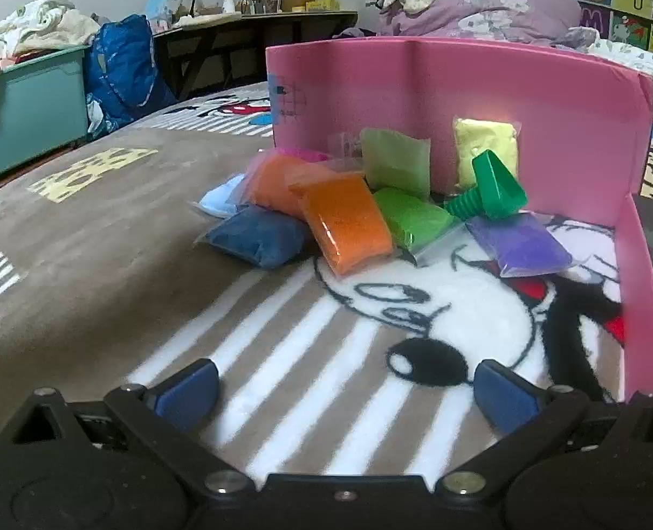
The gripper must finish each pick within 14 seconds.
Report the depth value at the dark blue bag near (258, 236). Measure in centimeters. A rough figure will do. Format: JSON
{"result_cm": 21}

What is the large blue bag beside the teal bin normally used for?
Carrying or storing things

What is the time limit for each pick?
14 seconds

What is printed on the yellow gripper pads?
The pads are blue, not yellow, and look plain.

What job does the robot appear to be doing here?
Possibly sorting or picking up small colourful items

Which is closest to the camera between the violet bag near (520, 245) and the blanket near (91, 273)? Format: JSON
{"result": "violet bag"}

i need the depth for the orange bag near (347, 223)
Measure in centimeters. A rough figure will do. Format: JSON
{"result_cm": 20}

